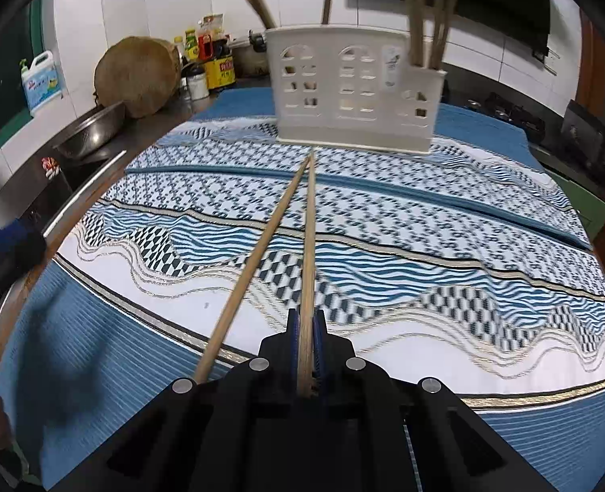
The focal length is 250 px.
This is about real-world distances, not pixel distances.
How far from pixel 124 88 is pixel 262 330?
34.72 inches

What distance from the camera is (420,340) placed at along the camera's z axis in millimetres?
124

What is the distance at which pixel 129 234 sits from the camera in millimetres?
198

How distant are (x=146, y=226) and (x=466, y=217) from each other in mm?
302

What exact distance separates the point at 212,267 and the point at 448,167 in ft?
0.869

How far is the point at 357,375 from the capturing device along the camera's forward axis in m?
0.072

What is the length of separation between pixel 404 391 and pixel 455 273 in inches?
4.55

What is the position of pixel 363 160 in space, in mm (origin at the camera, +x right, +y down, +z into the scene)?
(64, -90, 245)

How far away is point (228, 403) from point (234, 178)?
0.724 feet

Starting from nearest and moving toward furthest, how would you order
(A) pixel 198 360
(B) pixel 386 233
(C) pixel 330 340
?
(C) pixel 330 340 < (A) pixel 198 360 < (B) pixel 386 233

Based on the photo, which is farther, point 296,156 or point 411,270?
point 296,156

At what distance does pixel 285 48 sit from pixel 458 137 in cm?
28.2

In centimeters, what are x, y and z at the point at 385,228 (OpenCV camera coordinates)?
(6.4, -1.4, 18.3)

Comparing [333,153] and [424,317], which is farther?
[333,153]

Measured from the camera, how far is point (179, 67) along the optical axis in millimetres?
521

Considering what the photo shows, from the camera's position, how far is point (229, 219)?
0.655ft

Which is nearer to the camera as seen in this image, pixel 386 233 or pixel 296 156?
pixel 386 233

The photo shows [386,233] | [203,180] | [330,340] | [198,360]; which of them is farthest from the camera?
[203,180]

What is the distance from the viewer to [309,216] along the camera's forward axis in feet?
0.612

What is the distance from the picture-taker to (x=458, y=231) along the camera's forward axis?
6.87 inches

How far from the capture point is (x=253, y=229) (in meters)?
0.189

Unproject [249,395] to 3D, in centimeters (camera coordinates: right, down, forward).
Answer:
(-1.6, 4.5, 6.4)

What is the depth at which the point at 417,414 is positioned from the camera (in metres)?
0.057
